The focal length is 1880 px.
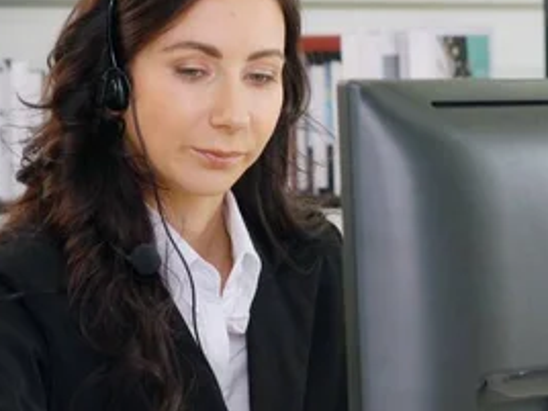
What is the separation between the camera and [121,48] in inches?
72.8

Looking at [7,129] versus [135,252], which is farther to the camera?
[7,129]

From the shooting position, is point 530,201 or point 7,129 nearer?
point 530,201

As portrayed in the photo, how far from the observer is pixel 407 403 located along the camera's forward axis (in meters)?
1.34

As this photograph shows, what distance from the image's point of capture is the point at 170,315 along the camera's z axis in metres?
1.82

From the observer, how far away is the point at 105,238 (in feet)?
6.05

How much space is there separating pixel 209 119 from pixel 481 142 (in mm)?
468

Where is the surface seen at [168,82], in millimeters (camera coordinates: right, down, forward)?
(-100, -116, 1790)

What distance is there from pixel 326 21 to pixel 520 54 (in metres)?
0.73

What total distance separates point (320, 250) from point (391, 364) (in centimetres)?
69

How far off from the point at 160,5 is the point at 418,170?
538mm

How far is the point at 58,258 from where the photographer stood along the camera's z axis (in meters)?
1.82

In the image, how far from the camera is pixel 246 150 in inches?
71.3

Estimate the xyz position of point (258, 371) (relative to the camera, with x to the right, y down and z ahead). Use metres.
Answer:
(-0.02, 0.17, 1.89)

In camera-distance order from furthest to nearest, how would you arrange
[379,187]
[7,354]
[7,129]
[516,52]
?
[516,52]
[7,129]
[7,354]
[379,187]

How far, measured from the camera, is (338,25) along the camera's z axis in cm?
486

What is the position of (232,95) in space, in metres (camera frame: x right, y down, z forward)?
(-0.04, -0.10, 1.77)

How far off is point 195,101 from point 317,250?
30 cm

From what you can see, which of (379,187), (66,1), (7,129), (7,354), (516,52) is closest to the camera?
(379,187)

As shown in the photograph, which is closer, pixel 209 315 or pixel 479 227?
pixel 479 227

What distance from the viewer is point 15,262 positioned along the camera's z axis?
5.86 ft

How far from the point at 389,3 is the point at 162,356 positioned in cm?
331

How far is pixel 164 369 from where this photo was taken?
1775 millimetres
